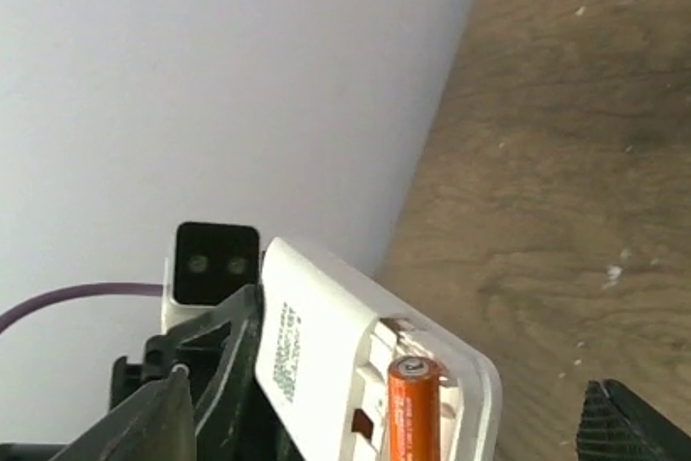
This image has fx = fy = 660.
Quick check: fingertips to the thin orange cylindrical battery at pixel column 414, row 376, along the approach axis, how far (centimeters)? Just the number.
2.6
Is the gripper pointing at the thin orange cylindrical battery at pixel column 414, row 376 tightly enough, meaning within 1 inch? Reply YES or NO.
YES.
